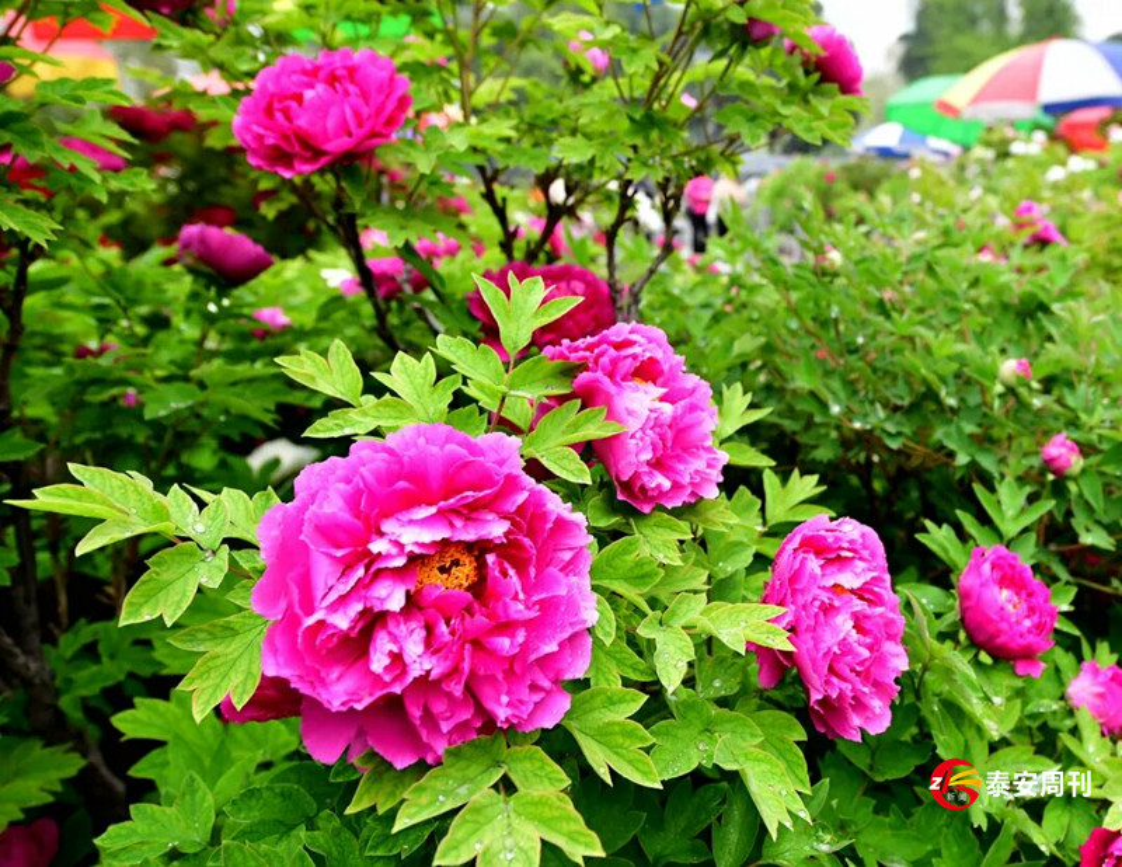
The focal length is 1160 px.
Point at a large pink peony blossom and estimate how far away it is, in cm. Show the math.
Pixel: (424, 595)
Endpoints: (264, 665), (584, 525)
Size in pixels = √((584 - 264)² + (665 - 525)²) = 349 px
Physical size ≈ 17.8 cm
Distance from the camera = focal length · physical size / size in pixels = 1160 · 17.8 / 349 = 59.2 cm
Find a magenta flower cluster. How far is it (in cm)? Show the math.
Pixel: (836, 624)
Endpoints: (819, 515), (853, 740)
Size in pixels = √((853 - 819)² + (740 - 515)²) = 228 px
Physical size ≈ 13.9 cm
Distance from the camera = focal length · physical size / size in pixels = 1160 · 13.9 / 228 = 70.7 cm
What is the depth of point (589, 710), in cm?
62.7
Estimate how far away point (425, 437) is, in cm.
62.3
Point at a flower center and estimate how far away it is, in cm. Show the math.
Pixel: (450, 567)
Endpoints: (417, 571), (481, 564)
Size in pixels = √((481 - 417)² + (571 - 564)²) = 64 px
Physical size ≈ 3.4 cm
Distance from the camera = focal length · physical size / size in pixels = 1160 · 3.4 / 64 = 61.6 cm
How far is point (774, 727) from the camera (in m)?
0.698
